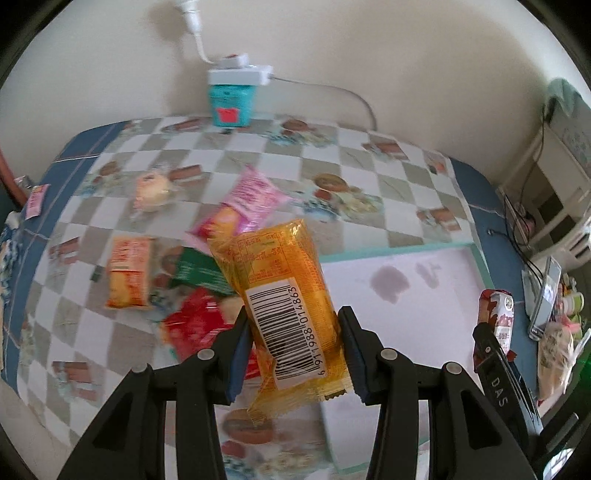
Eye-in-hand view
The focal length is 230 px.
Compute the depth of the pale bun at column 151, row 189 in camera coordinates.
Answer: I'd say 24.3 cm.
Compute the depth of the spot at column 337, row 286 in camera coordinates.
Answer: I'd say 25.2 cm.
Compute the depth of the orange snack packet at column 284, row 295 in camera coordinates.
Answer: I'd say 10.1 cm.
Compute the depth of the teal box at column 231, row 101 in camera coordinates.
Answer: I'd say 33.2 cm.
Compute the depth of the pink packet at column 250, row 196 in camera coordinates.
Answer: I'd say 21.1 cm.
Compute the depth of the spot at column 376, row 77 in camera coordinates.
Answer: I'd say 32.7 cm.
